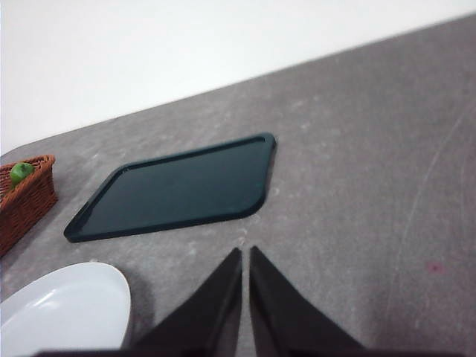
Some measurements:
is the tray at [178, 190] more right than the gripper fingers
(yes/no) no
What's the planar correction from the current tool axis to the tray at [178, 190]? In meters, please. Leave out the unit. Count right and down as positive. (-0.083, 0.096)
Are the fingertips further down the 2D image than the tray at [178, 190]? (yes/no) yes
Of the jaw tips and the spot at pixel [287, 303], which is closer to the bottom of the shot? the spot at pixel [287, 303]
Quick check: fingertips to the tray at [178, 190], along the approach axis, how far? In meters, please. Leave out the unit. 0.283
